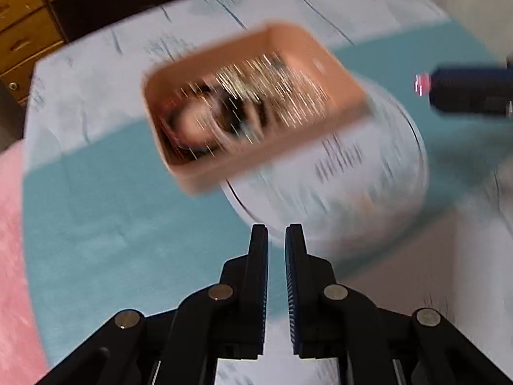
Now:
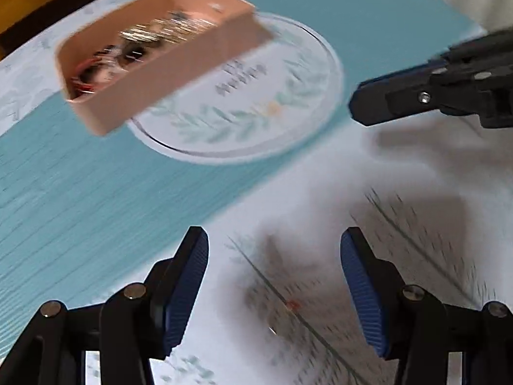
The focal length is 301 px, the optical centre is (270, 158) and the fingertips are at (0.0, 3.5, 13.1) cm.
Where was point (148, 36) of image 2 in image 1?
[250, 95]
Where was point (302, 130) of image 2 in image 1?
[387, 233]
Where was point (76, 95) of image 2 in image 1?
[171, 152]
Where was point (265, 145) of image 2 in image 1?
[354, 243]
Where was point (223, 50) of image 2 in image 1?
[326, 128]
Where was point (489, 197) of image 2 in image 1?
[512, 309]
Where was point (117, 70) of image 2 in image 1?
[214, 129]
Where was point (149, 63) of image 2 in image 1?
[260, 147]
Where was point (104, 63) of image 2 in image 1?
[193, 104]
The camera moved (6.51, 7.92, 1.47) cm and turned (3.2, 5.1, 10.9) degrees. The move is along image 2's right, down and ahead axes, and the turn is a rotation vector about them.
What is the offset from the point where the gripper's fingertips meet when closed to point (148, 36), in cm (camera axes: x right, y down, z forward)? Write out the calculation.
In image 1: (250, 95)
Lens distortion: too large to triangulate
Depth by eye ≈ 25.4 cm
Right of the camera ≈ -11.6 cm
Down from the camera ≈ -11.7 cm
Offset = (right, down, depth) - fingertips = (-11.6, -11.7, 25.4) - (0.0, 3.5, 13.1) = (-11.6, -15.2, 12.3) cm
Would the fingertips close on that exact spot? no
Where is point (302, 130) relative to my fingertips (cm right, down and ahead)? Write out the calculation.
In image 1: (387, 233)
Lens distortion: significant, but it mostly cancels in the depth
Without the rotation = (387, 233) rotated by (-3.2, -5.1, -10.9) degrees = (372, 228)
Disparity in y = 228 - 130 = 98 px
Pixels from centre = 228 - 158 = 70 px
Depth = (focal length * move down - pixels from centre * move ahead) / disparity = (301 * 7.92 - 70 * 1.47) / 98 = (2383.92 - 102.9) / 98 = 2281.02 / 98 = 23.3 cm
Right of the camera = (x - centre x) * depth / focal length = (302 - 270) * 23.3 / 301 = 2.5 cm
Down from the camera = (y - centre y) * depth / focal length = (130 - 158) * 23.3 / 301 = -2.2 cm
Offset = (right, down, depth) - fingertips = (2.5, -2.2, 23.3) - (0.0, 3.5, 13.1) = (2.5, -5.7, 10.2) cm
Would the fingertips close on that exact spot? no
